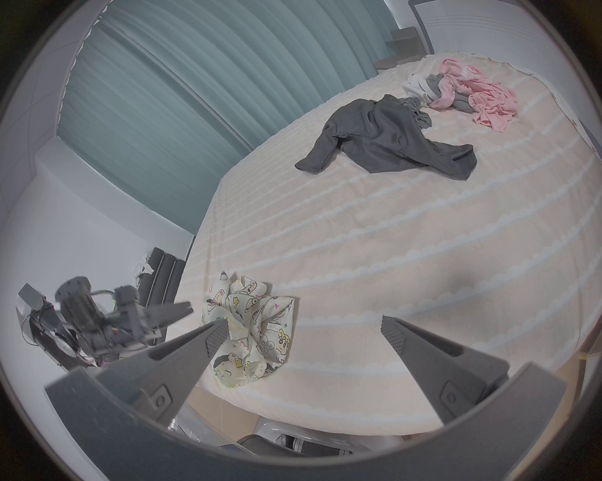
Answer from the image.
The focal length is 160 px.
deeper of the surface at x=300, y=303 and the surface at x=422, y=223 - the surface at x=300, y=303
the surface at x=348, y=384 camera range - 0.185 meters
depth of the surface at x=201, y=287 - 0.572 meters
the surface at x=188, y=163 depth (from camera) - 1.412 meters
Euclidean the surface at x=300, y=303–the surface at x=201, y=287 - 0.481 meters
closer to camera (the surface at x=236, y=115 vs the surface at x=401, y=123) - the surface at x=401, y=123
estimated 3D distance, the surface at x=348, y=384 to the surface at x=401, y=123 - 0.471 meters
